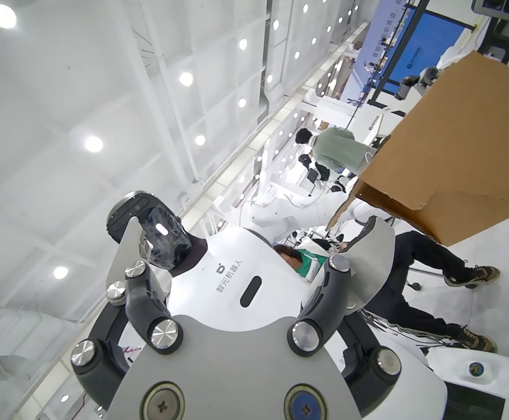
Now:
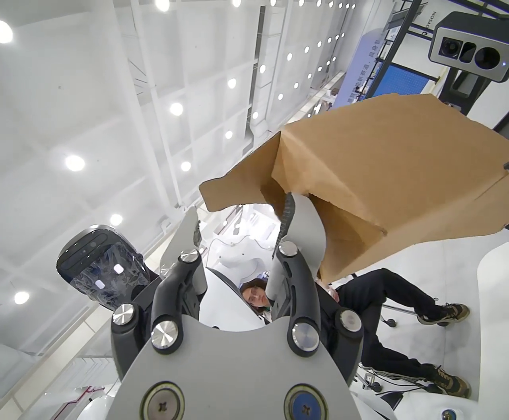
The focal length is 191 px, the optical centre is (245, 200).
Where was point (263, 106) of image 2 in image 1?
[278, 68]
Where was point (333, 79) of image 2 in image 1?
[356, 31]
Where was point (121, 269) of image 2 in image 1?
[164, 230]
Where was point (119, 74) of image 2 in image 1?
[125, 46]
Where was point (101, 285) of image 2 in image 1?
[149, 244]
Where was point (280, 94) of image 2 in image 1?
[296, 52]
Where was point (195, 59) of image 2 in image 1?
[202, 21]
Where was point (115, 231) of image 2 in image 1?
[155, 195]
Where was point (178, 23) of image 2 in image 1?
out of view
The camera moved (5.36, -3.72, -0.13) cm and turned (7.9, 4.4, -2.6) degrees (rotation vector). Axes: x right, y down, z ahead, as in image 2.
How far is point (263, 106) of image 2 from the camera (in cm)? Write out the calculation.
Match in image 1: (278, 68)
Lens distortion: small
Without the rotation = (278, 68) rotated by (-7.9, -4.4, 2.6) degrees = (266, 106)
Shift in x = 266 - 263 = 3 px, too small to triangulate
Depth ≈ 506.3 cm
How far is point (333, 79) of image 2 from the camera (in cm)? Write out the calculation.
Match in image 1: (356, 31)
Lens distortion: too large to triangulate
Depth ≈ 626.7 cm
